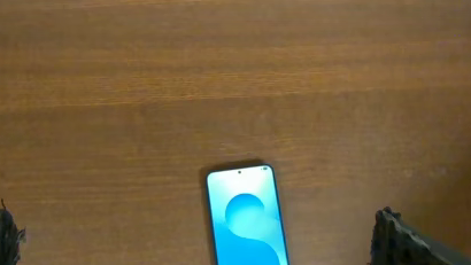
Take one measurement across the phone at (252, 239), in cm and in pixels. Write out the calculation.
True span ≈ 7.5 cm
Edges: (215, 244), (284, 235)
Span in the image = sqrt((284 - 215)^2 + (244 - 235)^2) = 70 px
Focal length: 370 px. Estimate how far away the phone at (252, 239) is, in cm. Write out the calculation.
Depth = focal length * true span / span in the image = 370 * 7.5 / 70 = 39.6 cm
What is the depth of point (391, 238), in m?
0.09
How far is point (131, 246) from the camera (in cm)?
38.4
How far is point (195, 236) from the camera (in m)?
0.39
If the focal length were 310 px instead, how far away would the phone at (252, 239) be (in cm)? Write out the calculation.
Depth = focal length * true span / span in the image = 310 * 7.5 / 70 = 33.2 cm
